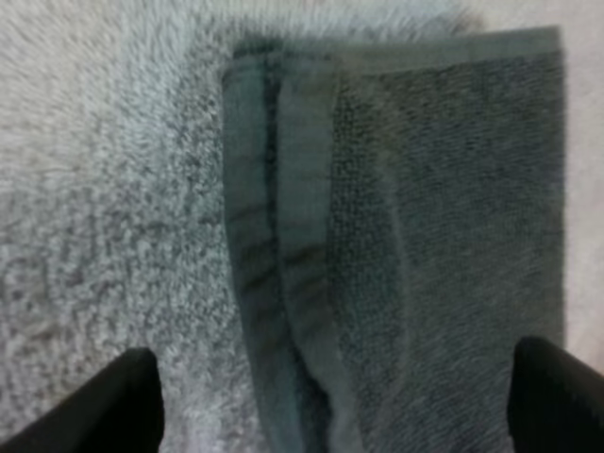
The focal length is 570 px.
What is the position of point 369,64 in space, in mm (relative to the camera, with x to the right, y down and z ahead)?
(16, -51, 172)

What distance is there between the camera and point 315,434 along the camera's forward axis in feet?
0.539

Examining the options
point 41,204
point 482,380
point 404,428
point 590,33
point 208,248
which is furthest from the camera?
point 590,33

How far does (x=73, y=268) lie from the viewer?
0.117 m

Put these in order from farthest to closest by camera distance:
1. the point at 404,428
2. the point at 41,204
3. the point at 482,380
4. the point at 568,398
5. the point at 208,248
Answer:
the point at 404,428
the point at 482,380
the point at 208,248
the point at 41,204
the point at 568,398

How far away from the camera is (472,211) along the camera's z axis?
154 millimetres

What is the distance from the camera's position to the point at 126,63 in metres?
0.122

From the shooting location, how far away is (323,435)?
0.166 m

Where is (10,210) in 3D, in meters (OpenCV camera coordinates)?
(-0.056, -0.005, 0.108)

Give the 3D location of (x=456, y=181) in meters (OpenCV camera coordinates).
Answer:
(0.037, -0.014, 0.149)

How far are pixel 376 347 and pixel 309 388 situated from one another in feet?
0.094

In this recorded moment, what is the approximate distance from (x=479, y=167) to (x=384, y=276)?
0.042 meters

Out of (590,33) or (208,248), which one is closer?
(208,248)

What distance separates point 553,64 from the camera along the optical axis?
0.245m

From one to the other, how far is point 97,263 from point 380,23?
11.2cm

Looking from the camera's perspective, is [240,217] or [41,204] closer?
[41,204]

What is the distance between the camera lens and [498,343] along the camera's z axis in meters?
0.166

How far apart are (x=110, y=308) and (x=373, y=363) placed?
3.53 inches

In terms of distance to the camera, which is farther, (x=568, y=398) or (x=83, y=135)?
(x=83, y=135)

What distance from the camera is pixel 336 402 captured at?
171mm

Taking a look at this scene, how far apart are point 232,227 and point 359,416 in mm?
78

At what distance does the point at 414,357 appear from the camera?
0.144 metres
